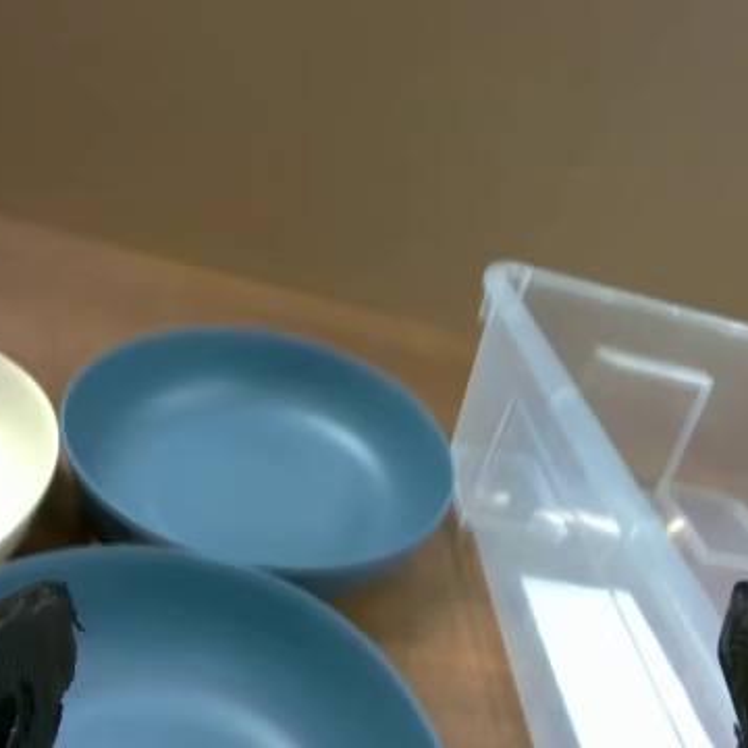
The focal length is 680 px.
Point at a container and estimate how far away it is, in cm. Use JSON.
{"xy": [688, 456], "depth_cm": 46.4}
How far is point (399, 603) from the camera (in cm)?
32.7
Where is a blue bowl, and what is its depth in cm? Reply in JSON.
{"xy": [260, 458], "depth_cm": 38.8}
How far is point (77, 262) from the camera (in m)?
0.537
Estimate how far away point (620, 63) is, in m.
0.520
